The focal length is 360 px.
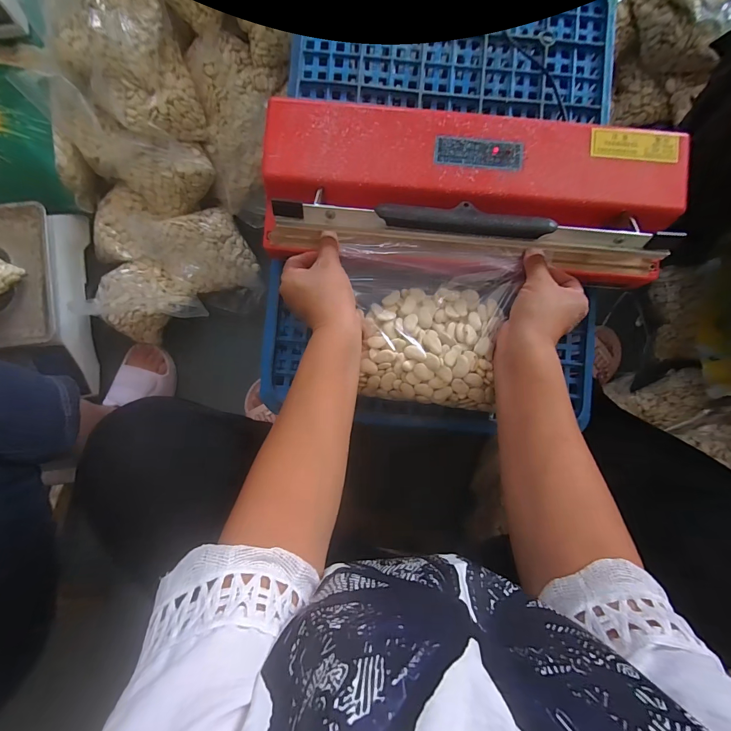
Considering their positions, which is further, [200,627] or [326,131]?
[326,131]

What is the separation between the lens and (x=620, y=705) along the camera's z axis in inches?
7.11

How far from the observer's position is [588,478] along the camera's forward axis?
1.008ft

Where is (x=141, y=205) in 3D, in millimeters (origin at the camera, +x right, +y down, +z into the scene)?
(-427, -306, 693)

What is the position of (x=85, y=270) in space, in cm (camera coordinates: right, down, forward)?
(-54.1, -18.3, 70.0)

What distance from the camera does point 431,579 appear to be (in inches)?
9.64

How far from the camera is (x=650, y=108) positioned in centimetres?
68.1

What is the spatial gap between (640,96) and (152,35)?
86.9cm

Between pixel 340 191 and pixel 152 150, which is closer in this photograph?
pixel 340 191

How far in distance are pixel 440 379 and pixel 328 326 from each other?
0.415 feet

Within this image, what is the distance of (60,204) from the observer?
0.656 m

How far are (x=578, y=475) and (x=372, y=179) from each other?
1.081ft

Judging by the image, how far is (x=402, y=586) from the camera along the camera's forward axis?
0.789 ft

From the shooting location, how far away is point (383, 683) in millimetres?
175

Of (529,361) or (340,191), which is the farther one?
(340,191)

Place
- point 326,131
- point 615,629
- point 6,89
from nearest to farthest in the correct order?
point 615,629 → point 326,131 → point 6,89

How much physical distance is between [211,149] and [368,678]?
79.6 cm

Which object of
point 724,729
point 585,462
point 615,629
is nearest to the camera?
point 724,729

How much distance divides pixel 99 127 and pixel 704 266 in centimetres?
115.1

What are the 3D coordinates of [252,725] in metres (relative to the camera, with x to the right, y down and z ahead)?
(-0.054, 0.171, 0.173)

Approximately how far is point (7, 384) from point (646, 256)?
704 mm

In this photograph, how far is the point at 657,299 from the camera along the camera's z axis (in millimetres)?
724

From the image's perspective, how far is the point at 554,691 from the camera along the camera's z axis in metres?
0.192
